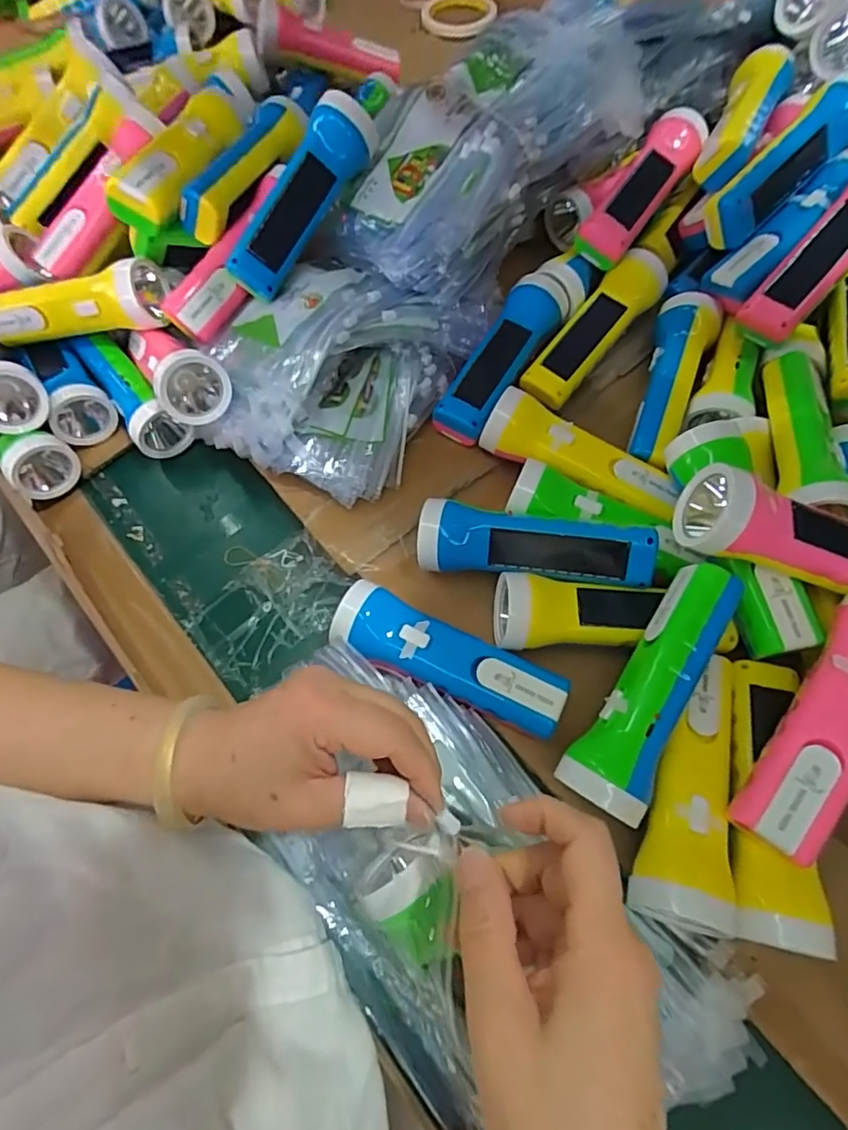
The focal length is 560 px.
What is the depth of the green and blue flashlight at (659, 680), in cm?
33.9
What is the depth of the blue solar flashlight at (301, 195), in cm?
45.7
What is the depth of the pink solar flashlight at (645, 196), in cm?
49.8
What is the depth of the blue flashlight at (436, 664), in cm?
38.9
